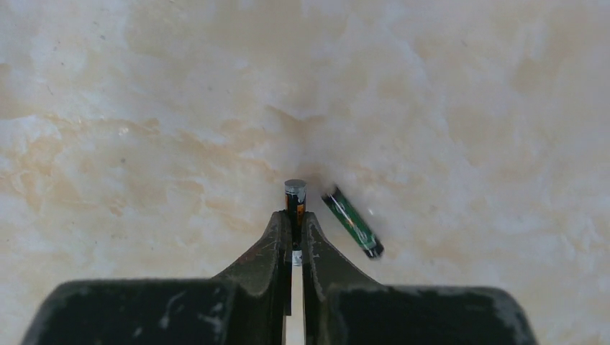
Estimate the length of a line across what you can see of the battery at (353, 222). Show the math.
True size ~ 4.2 cm
Endpoints: (329, 192), (380, 256)
Size in pixels = sqrt((380 - 329)**2 + (256 - 192)**2) = 82 px
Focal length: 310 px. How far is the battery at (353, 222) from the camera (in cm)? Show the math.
Distance from the camera = focal length * true size / size in pixels = 310 * 4.2 / 82 = 15.9 cm
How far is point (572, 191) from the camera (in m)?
0.154
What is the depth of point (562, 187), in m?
0.153
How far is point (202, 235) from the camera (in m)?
0.167
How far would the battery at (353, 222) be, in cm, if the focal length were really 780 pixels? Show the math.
Distance from the camera = focal length * true size / size in pixels = 780 * 4.2 / 82 = 40.0 cm
